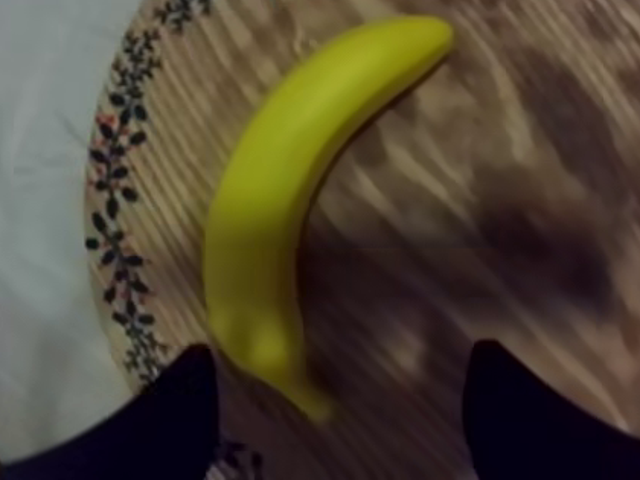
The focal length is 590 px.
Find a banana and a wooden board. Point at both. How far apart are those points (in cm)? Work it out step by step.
Banana: pixel (287, 182), depth: about 21.8 cm
Wooden board: pixel (576, 136), depth: about 20.9 cm
Gap in the image plane: about 11.1 cm
Depth gap = 21.8 - 20.9 = 0.9 cm
Distance = sqrt(gap in the image plane^2 + depth gap^2) = sqrt(11.1^2 + 0.9^2) = 11.1 cm
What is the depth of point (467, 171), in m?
0.221
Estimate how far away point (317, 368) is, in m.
0.238
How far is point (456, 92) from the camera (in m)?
0.220
